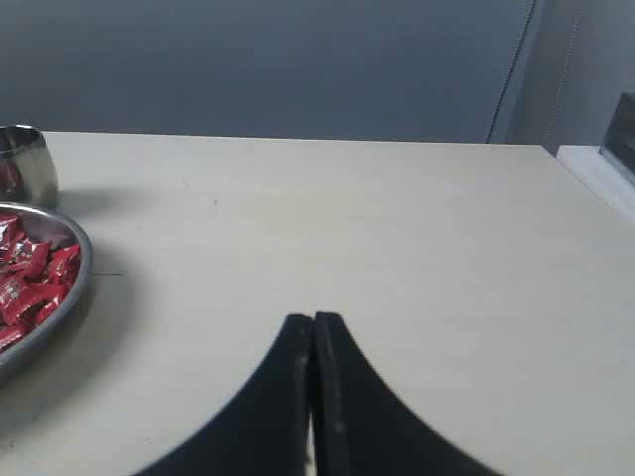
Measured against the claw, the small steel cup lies left.
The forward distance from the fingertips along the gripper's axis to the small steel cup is 13.4 inches.
